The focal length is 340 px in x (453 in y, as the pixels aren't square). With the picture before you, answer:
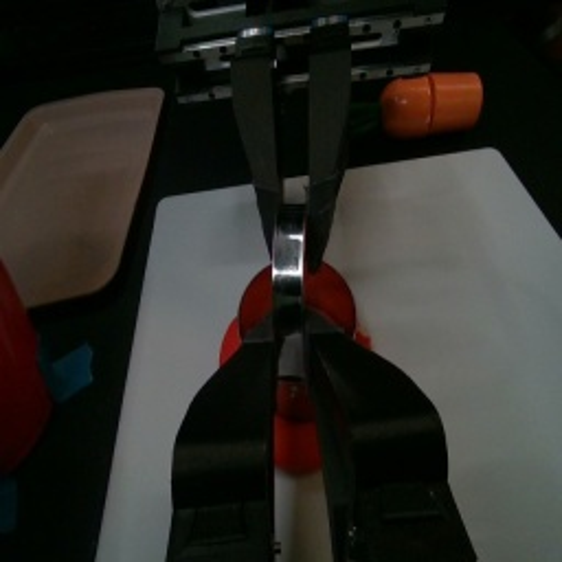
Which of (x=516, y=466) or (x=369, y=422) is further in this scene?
(x=516, y=466)

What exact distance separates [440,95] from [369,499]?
26.6 centimetres

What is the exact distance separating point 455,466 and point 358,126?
20.7 cm

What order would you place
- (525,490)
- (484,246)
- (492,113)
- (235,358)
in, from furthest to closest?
(492,113)
(484,246)
(525,490)
(235,358)

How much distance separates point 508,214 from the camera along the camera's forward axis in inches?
9.14

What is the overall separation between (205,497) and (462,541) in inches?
1.98

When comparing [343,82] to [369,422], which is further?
[343,82]

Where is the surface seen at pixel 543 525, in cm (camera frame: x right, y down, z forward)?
(11.1, 7.7, 14.5)

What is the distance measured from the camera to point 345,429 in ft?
0.260

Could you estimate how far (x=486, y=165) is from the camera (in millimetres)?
257

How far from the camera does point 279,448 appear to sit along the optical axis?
0.155 meters

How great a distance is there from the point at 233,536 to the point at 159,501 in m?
0.117

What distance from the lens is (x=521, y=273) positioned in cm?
20.8

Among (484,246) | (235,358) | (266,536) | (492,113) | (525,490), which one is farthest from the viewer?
(492,113)

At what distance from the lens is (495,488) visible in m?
0.152

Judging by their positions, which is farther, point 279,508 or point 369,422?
point 279,508

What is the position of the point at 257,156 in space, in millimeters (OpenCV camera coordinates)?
(-13, -47, 168)

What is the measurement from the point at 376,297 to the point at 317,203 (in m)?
0.071

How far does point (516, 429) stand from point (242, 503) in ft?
0.509

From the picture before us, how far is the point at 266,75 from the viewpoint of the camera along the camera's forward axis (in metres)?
0.167

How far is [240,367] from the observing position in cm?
10.3

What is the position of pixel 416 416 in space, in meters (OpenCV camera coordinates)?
(0.029, 0.022, 0.075)

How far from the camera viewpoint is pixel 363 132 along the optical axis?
28.7 cm
